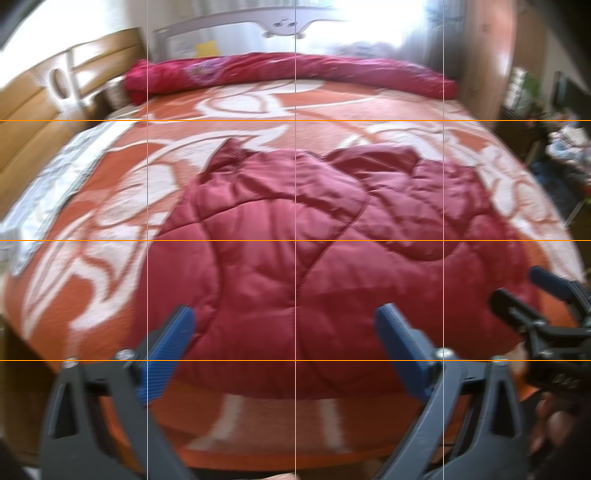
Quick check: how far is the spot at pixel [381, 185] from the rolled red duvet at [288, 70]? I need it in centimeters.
Around 93.3 centimeters.
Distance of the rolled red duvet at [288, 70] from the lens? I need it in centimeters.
Around 82.0 centimeters.
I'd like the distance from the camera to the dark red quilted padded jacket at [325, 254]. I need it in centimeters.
Around 17.7 centimeters.
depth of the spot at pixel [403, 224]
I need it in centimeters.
Around 18.6 centimeters.
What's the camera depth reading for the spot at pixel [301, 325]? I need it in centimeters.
Around 15.0 centimeters.
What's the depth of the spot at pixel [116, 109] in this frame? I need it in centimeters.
Around 83.6 centimeters.
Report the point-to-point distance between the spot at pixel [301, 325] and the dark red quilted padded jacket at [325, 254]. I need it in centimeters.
Around 5.9 centimeters.
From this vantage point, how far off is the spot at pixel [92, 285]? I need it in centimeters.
Around 26.4 centimeters.
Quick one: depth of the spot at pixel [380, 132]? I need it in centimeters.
Around 51.9 centimeters.
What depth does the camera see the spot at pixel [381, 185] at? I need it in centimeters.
Around 22.8 centimeters.
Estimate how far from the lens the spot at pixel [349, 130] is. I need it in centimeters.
Around 51.5 centimeters.
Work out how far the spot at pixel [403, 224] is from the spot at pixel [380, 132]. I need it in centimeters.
Around 45.8 centimeters.
